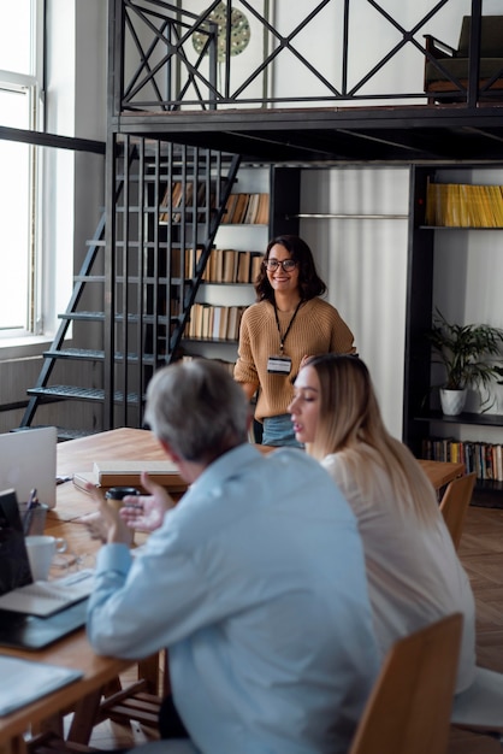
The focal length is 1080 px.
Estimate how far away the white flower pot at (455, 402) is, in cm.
745.1
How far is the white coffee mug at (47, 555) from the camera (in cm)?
248.8
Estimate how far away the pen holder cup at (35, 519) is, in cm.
259.2
